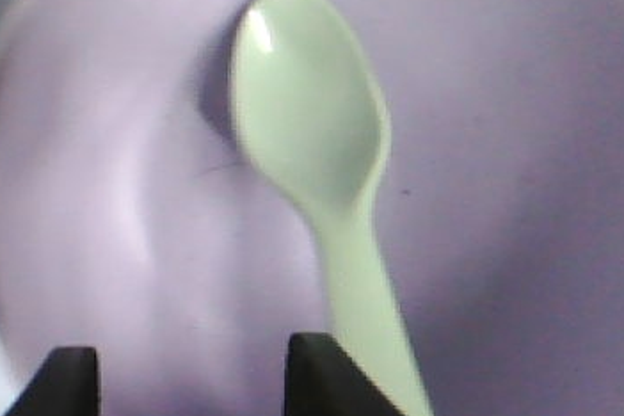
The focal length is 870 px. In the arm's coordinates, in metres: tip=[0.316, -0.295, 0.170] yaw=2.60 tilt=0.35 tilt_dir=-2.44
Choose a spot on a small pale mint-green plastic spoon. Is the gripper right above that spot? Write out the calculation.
Small pale mint-green plastic spoon: pixel (308, 104)
Spot straight below the gripper: (143, 292)
Error right in the picture: about 0.036 m
Error up in the picture: about 0.043 m
Picture right, in the arm's axes = (cos(yaw), sin(yaw)) = (cos(2.60), sin(2.60)) = (-0.857, 0.516)
Picture up, in the arm's axes = (-sin(yaw), cos(yaw)) = (-0.516, -0.857)
Move = error right * picture right + error up * picture up = 0.036 * (-0.857, 0.516) + 0.043 * (-0.516, -0.857) = (-0.053, -0.018) m
Goal = tip + move = (0.316, -0.295) + (-0.053, -0.018) = (0.263, -0.313) m
Distance to move = sqrt((-0.053)^2 + (-0.018)^2) = 0.056 m
Lined up (within 0.02 m)? 0.056 >= 0.02, so no
